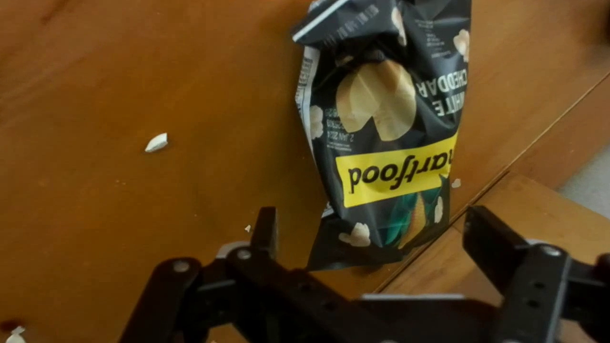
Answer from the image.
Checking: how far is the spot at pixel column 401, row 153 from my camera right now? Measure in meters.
0.199 m.
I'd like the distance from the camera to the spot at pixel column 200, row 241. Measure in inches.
8.4 in.
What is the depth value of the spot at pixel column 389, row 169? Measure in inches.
7.9 in.
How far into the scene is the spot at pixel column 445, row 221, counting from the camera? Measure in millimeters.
243 mm.
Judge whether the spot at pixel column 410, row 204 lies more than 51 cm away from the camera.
No.
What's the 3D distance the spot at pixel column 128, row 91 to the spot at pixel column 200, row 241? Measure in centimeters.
9.6 cm.
